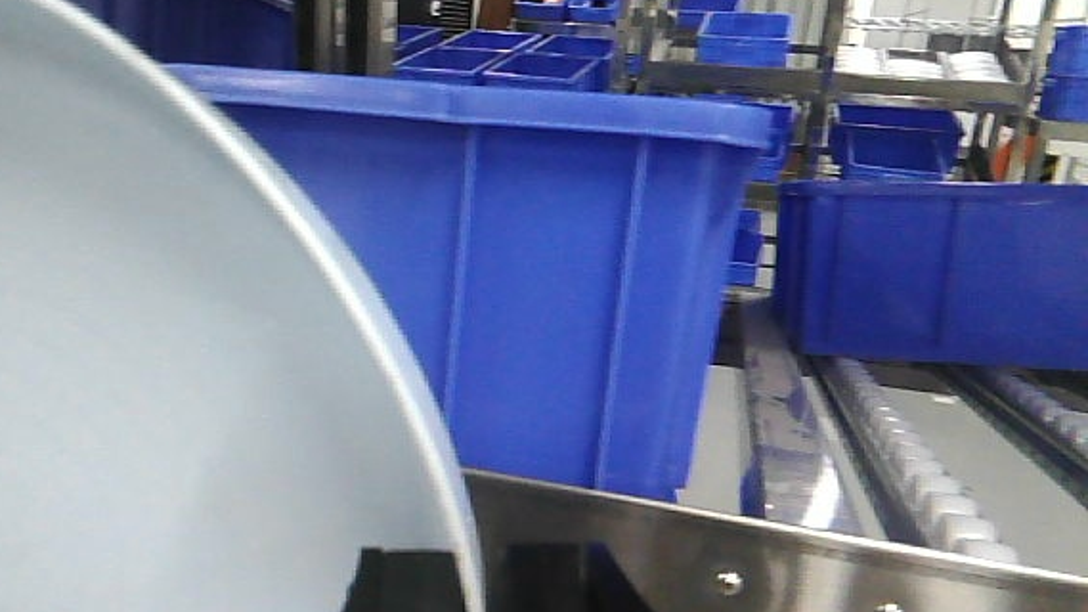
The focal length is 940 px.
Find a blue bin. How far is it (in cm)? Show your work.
Pixel: (893, 270)
Edges: (930, 361), (932, 185)
Apparent span = √((932 − 930)² + (361 − 185)²) = 176 px
Real span ≈ 17.0 cm
Distance = focal length × real span ÷ apparent span = 940 × 17.0 ÷ 176 = 90.8 cm
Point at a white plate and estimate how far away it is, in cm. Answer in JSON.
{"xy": [152, 412], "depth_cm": 13.7}
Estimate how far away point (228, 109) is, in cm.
37.6
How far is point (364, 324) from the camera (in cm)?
11.2
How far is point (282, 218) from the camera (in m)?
0.12
